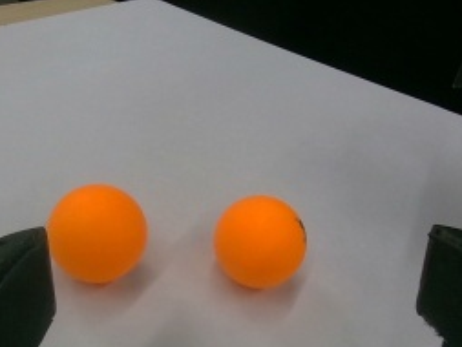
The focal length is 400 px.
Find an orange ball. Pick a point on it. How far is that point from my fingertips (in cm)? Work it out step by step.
Where the fingertips would meet: pixel (231, 240), depth ~ 11.2 cm
Orange ball: pixel (97, 223), depth ~ 14.7 cm
Ahead = object depth - fingertip depth = 14.7 - 11.2 = 3.5 cm
Right of the fingertips ~ -4.6 cm
Down from the fingertips ~ -0.4 cm
Distance = sqrt(ahead**2 + right**2 + down**2) = sqrt(3.5**2 + (-4.6)**2 + (-0.4)**2) = 5.8 cm
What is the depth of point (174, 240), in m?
0.20
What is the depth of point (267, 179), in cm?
24.3
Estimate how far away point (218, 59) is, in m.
0.37
